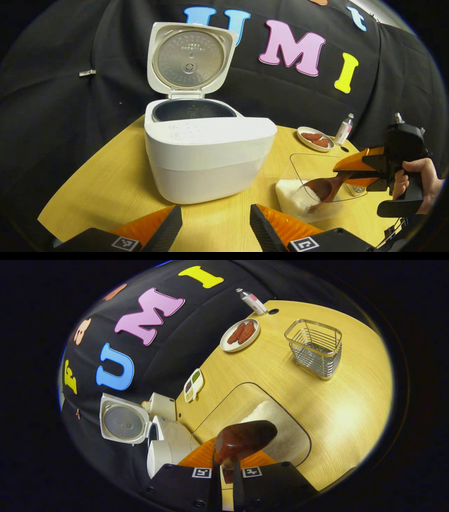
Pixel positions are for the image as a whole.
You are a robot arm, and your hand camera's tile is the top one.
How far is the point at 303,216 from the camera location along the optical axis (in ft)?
0.789

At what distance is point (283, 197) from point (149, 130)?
31.0 centimetres

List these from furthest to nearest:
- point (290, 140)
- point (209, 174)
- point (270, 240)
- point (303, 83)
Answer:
point (303, 83) > point (290, 140) > point (209, 174) > point (270, 240)

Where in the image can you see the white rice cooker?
[203,159]

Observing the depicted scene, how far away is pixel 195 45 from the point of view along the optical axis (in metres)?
0.366

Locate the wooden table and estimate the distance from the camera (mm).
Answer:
(213,251), 189 mm

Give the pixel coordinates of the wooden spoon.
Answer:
(326, 188)

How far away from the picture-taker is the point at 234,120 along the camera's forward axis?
0.254 m

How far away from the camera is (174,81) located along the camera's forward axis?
412 millimetres

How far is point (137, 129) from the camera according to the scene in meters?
0.543

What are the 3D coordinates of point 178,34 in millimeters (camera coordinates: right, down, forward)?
(-111, -271, 328)

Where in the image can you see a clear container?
(321,162)

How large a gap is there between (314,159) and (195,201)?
1.020 ft

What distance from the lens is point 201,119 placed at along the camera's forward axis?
0.782ft

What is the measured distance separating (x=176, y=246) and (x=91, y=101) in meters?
0.885

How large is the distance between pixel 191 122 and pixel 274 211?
170 mm

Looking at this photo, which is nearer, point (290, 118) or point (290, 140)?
point (290, 140)

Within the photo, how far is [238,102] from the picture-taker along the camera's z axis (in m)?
0.796

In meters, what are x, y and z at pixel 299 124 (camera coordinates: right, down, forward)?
(0.426, -0.014, 0.822)

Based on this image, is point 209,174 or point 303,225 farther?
point 209,174

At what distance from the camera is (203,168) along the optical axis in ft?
0.719
